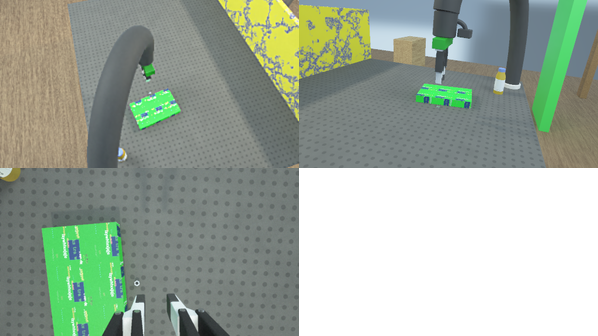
Tell me the distance from the camera to the nut @ (137, 284).
Roughly 256mm
Report the depth value at the box @ (84, 277).
Roughly 230mm
100mm — is the point at (92, 174) closer than that to the camera? Yes or no?
No
In the actual world, the nut @ (137, 284) is how far from the point at (195, 236)?
Roughly 151mm
depth of the point at (141, 267)
Roughly 259mm
Compute the norm of the vector from the point at (33, 233) to the point at (83, 238).
Roughly 117mm
please estimate depth for the point at (155, 196)
Roughly 253mm
